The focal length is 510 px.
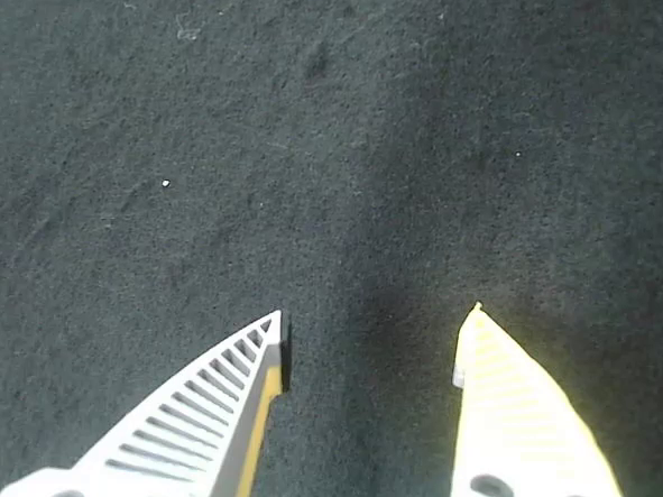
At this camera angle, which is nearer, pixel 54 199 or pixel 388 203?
pixel 388 203

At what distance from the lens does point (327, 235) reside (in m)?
0.155

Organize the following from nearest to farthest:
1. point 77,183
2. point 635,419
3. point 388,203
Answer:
point 635,419
point 388,203
point 77,183

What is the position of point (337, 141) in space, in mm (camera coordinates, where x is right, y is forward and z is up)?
(2, 161, 34)

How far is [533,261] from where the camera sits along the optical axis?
5.50 inches

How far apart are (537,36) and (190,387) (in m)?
0.137

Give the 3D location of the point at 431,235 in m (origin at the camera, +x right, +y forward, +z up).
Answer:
(0.029, 0.148, 0.004)

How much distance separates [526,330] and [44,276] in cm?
16.0

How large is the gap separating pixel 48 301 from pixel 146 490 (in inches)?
4.82

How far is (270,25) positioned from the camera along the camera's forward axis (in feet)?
0.579

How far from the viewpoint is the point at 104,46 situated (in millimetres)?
193

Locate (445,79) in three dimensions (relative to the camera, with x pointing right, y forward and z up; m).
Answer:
(0.035, 0.156, 0.052)

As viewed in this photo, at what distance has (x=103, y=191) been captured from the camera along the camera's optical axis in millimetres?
180

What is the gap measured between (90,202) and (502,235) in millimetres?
139

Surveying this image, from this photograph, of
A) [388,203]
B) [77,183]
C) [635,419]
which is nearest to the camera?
[635,419]

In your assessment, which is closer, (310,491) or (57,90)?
(310,491)

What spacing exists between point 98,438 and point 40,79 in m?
0.138

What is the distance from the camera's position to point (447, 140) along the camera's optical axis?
0.152 m

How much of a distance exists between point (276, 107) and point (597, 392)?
12.6 centimetres

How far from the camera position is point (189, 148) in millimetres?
175

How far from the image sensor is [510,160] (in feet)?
0.482

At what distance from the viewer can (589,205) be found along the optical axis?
0.457 ft
